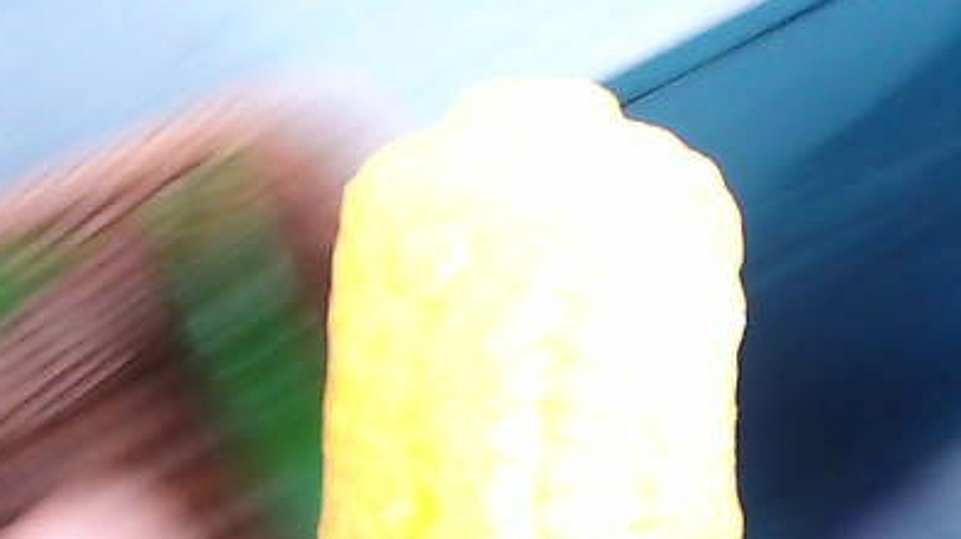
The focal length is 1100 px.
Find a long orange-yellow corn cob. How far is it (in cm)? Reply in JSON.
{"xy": [532, 515], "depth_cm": 9.1}
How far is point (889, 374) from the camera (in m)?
0.348
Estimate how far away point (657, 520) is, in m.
0.096
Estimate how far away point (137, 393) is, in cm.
29.7
